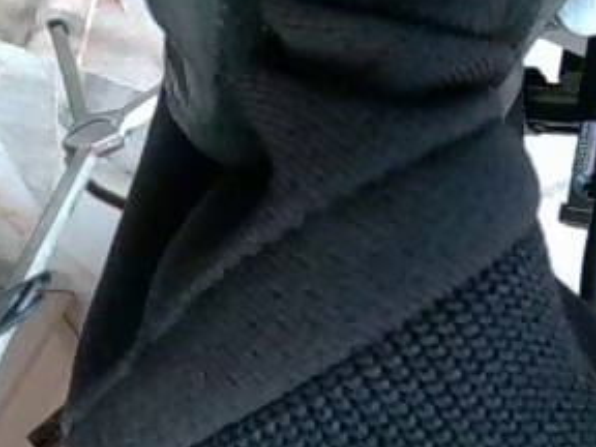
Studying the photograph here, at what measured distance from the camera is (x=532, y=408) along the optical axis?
68mm

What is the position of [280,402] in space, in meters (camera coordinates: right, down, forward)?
(-0.001, 0.014, 0.067)

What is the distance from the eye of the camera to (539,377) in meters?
0.069

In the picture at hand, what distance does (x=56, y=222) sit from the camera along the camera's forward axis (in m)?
0.861

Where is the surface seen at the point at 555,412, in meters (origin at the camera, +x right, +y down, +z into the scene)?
(0.022, 0.016, 0.069)

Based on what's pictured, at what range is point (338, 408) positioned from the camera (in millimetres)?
66

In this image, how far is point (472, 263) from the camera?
0.065 m

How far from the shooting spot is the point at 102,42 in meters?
1.192

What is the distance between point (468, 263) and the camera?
0.214ft

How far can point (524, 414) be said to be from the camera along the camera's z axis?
6.8 centimetres

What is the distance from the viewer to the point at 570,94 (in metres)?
0.188
